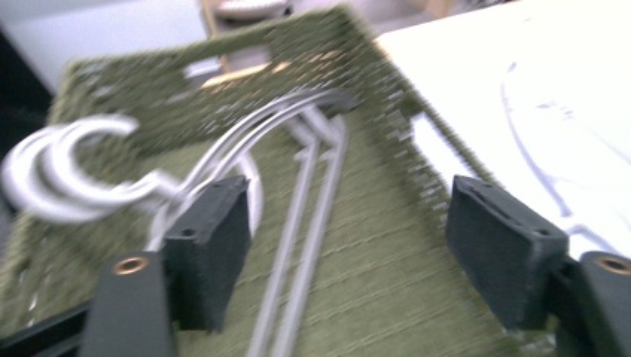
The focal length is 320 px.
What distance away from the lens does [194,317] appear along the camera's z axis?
0.071 meters

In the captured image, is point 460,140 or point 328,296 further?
point 328,296

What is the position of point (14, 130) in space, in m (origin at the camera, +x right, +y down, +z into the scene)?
(-0.958, -0.153, 1.017)

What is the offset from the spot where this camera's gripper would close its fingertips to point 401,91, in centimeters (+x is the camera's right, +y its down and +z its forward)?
(5.4, -7.3, 12.9)

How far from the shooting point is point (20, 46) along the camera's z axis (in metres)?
1.095

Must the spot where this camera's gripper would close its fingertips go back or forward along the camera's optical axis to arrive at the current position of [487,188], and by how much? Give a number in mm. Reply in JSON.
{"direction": "back", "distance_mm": 24}

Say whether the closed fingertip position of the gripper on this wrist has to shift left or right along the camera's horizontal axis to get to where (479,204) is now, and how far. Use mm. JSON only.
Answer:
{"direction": "right", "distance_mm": 33}

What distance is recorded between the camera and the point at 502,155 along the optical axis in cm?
33.7

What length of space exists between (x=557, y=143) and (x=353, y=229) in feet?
0.805

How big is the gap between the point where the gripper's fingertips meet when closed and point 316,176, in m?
0.215

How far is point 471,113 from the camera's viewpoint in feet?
1.245

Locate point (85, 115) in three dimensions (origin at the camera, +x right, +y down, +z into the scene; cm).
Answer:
(-19.8, -5.4, 27.5)

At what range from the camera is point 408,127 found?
0.818ft

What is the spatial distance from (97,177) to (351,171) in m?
0.228

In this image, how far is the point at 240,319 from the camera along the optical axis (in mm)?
248

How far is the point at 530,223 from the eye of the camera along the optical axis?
0.234 feet

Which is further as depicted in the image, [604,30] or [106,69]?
[604,30]

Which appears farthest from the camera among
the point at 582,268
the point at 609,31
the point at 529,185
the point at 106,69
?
the point at 609,31

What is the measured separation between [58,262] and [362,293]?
20.5cm

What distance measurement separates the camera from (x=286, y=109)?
327 millimetres

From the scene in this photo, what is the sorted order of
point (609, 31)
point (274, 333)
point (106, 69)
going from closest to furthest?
point (274, 333), point (106, 69), point (609, 31)

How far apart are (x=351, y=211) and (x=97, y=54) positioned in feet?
4.400

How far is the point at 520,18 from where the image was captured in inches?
21.08

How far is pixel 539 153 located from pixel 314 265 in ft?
0.859

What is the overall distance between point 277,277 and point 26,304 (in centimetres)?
15.5

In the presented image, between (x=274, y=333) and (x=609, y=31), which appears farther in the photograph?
(x=609, y=31)

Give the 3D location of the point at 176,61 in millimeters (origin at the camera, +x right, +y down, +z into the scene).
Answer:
(-129, -108, 297)
